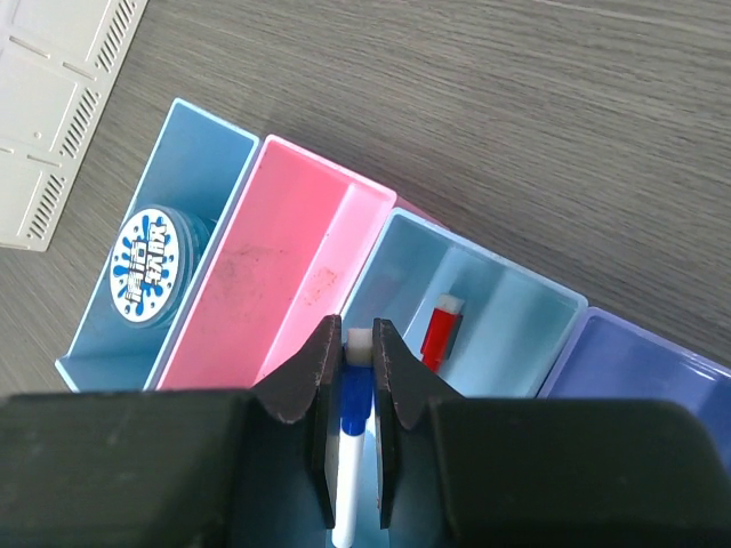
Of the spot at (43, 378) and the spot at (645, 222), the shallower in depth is the spot at (645, 222).
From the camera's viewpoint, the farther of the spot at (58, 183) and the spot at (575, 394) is the spot at (58, 183).
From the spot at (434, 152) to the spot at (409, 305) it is eight centimetres.
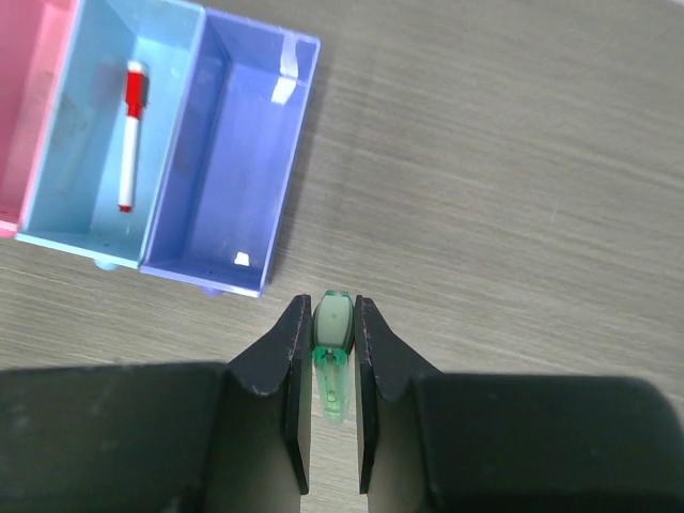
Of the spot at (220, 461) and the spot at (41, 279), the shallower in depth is the spot at (220, 461).
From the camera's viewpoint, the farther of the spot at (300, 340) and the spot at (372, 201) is the spot at (372, 201).
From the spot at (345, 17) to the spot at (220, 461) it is thirty-six centimetres.
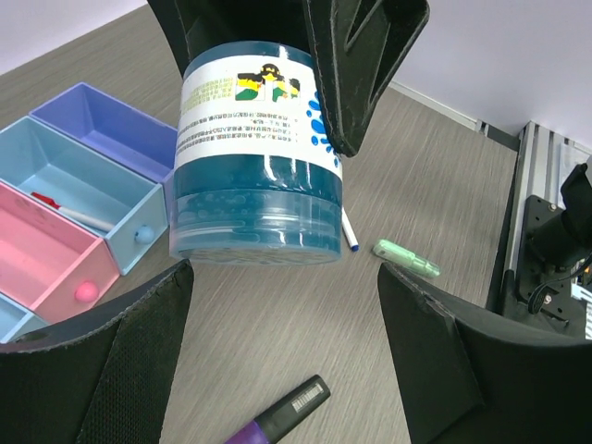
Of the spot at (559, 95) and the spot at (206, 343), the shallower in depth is the spot at (206, 343).
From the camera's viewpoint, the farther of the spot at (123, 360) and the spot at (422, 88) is the spot at (422, 88).
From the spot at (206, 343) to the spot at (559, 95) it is seventy-two centimetres.
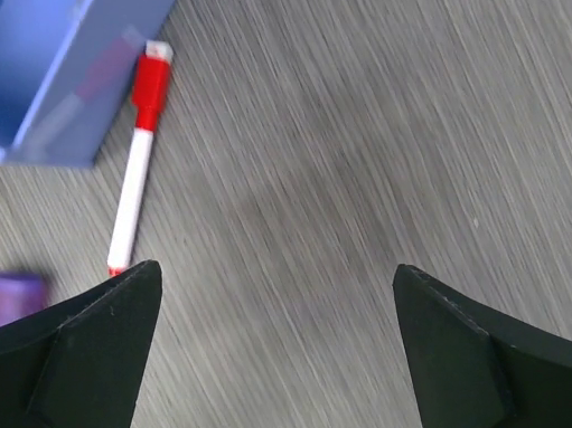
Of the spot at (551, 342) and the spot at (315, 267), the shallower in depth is the spot at (551, 342).
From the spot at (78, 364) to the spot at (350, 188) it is fifteen centimetres.
